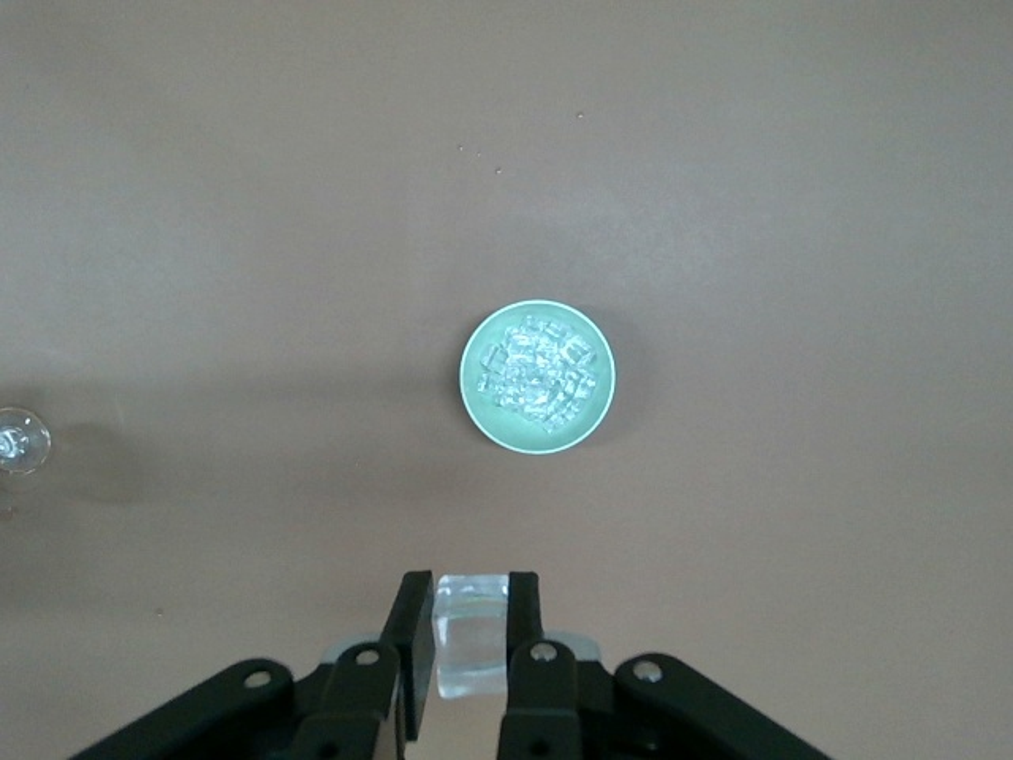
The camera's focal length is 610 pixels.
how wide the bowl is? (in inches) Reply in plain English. Maybe 5.4 inches.
